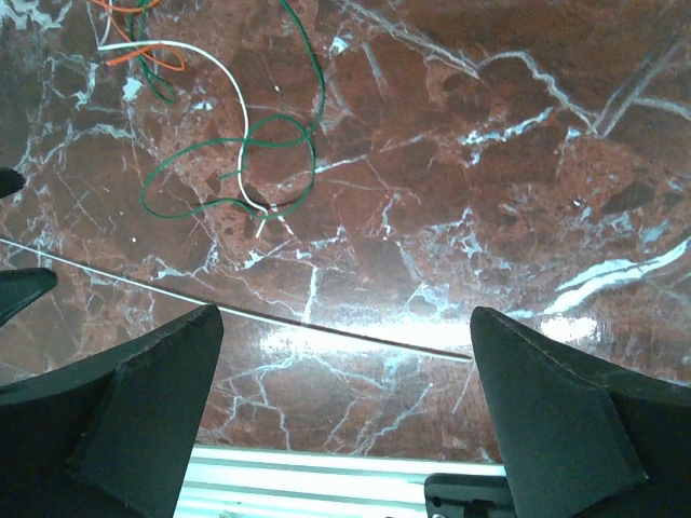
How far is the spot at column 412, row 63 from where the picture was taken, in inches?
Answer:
10.4 inches
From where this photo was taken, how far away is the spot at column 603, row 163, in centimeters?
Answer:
24.6 centimeters
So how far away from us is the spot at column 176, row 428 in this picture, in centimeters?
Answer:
10.9 centimeters
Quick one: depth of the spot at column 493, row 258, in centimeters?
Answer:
27.9 centimeters
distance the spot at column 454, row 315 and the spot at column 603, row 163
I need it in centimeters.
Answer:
13.2 centimeters
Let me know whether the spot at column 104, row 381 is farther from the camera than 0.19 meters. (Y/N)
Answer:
N
